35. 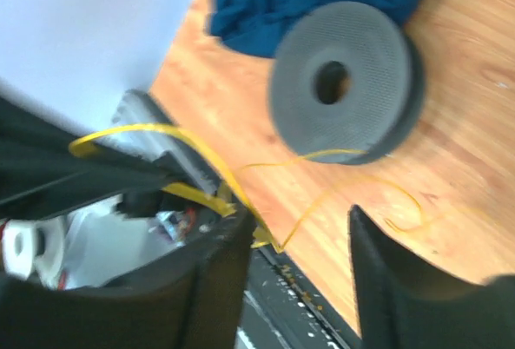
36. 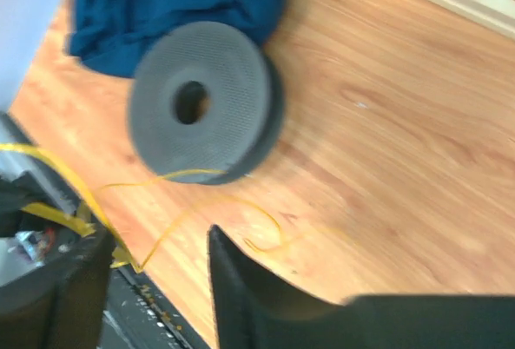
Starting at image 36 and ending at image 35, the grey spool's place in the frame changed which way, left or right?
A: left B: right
B

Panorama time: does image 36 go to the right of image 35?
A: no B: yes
B

